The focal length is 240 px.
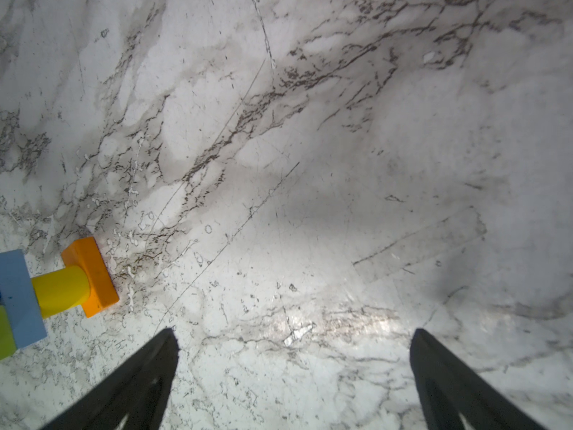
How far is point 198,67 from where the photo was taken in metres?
0.14

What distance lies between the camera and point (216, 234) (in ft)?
0.52

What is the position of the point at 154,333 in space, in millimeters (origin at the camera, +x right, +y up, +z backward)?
(-105, -89, -200)

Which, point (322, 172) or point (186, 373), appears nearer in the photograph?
point (322, 172)

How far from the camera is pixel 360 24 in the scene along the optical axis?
0.10 metres

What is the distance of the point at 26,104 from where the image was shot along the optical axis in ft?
0.76

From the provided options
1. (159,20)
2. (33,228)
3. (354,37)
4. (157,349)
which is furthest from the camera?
(33,228)

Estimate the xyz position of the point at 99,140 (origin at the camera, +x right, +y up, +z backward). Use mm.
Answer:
(-148, 56, -194)

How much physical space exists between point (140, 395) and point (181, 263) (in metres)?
0.10

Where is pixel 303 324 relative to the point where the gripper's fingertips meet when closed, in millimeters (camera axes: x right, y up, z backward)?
(7, -12, -45)

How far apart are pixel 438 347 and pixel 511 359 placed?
0.173 feet

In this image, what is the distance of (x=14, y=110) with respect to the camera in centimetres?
24.3

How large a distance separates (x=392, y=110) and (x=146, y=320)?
225mm

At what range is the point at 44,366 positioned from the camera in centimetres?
29.6

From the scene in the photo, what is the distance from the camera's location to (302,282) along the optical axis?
13.7cm

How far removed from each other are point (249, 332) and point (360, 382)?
0.234 ft

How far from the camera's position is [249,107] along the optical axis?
13.4 centimetres

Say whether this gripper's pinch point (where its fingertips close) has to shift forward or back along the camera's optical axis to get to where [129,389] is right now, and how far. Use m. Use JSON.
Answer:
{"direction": "back", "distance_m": 0.023}

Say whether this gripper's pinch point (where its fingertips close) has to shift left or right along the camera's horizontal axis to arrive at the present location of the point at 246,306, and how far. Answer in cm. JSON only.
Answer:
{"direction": "left", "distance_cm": 2.8}

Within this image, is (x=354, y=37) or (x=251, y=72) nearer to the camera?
(x=354, y=37)

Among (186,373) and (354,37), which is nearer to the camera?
(354,37)

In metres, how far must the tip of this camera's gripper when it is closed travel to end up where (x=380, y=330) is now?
0.05

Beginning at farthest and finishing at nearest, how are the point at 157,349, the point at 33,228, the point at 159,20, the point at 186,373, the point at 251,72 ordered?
the point at 33,228 → the point at 186,373 → the point at 159,20 → the point at 251,72 → the point at 157,349

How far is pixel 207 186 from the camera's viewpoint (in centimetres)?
15.5

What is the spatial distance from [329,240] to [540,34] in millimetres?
111

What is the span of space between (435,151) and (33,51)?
32.9 cm

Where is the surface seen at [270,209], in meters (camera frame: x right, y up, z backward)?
(-0.009, 0.003, -0.139)
